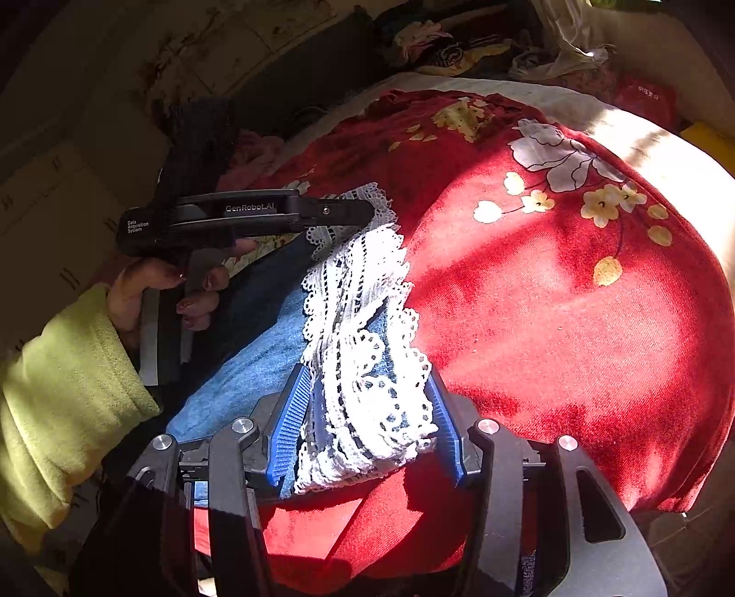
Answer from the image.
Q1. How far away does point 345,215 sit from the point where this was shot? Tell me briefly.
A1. Around 17.7 cm.

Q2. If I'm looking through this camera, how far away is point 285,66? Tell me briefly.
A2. It's 145.7 cm away.

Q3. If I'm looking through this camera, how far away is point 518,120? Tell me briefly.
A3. Approximately 18.8 cm.

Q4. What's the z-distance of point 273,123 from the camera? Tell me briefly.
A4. Depth: 170.2 cm.

